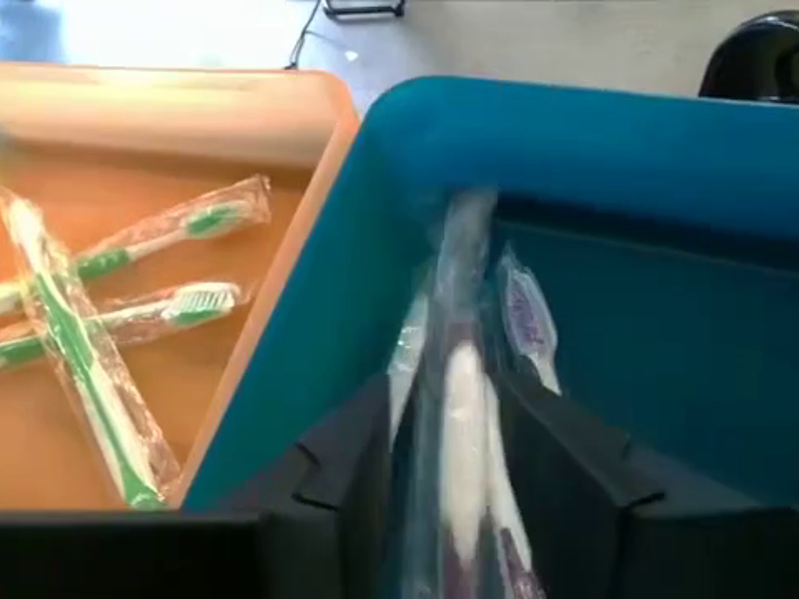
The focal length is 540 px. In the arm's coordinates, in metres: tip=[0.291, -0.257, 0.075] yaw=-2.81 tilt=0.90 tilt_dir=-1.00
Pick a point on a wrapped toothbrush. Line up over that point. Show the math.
Wrapped toothbrush: pixel (461, 400)
Going straight down, the gripper lands at: (493, 450)
Error right in the image ≈ -0.008 m
Error up in the image ≈ 0.017 m
Image right, in the arm's axes = (cos(yaw), sin(yaw)) = (cos(-2.81), sin(-2.81)) = (-0.946, -0.326)
Image up, in the arm's axes = (-sin(yaw), cos(yaw)) = (0.326, -0.946)
Move = error right × image right + error up × image up = -0.008 × (-0.946, -0.326) + 0.017 × (0.326, -0.946) = (0.013, -0.013) m
New position = tip + move = (0.291, -0.257) + (0.013, -0.013) = (0.304, -0.270) m
Length of the move = √(0.013² + (-0.013)²) = 0.018 m
Lined up to begin with (within 0.02 m)? 0.018 < 0.02, so yes
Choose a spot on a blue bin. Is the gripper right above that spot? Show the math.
Blue bin: pixel (724, 316)
Going straight down, the gripper lands at: (493, 450)
Error right in the image ≈ 0.077 m
Error up in the image ≈ 0.044 m
Image right, in the arm's axes = (cos(yaw), sin(yaw)) = (cos(-2.81), sin(-2.81)) = (-0.946, -0.326)
Image up, in the arm's axes = (-sin(yaw), cos(yaw)) = (0.326, -0.946)
Move = error right × image right + error up × image up = 0.077 × (-0.946, -0.326) + 0.044 × (0.326, -0.946) = (-0.058, -0.067) m
New position = tip + move = (0.291, -0.257) + (-0.058, -0.067) = (0.233, -0.324) m
Length of the move = √((-0.058)² + (-0.067)²) = 0.089 m
Lined up (within 0.02 m)? 0.089 ≥ 0.02, so no
